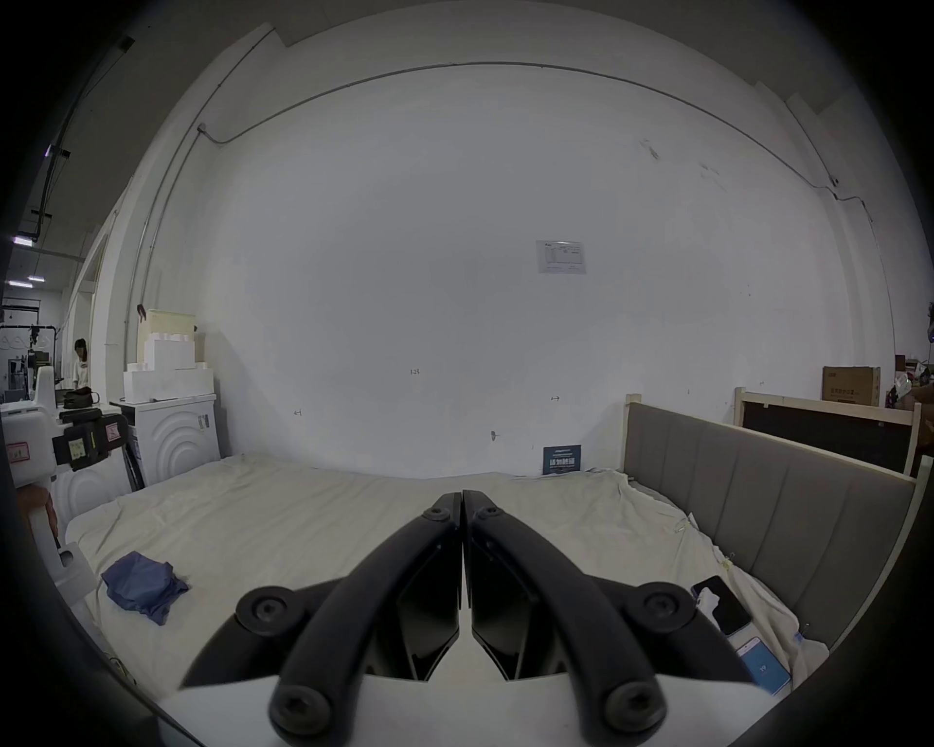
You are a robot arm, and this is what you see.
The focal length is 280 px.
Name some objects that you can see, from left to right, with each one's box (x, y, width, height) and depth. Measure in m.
white paper sign: [536, 241, 50, 33]; 1.132 m
dark blue book: [542, 445, 39, 30]; 1.150 m

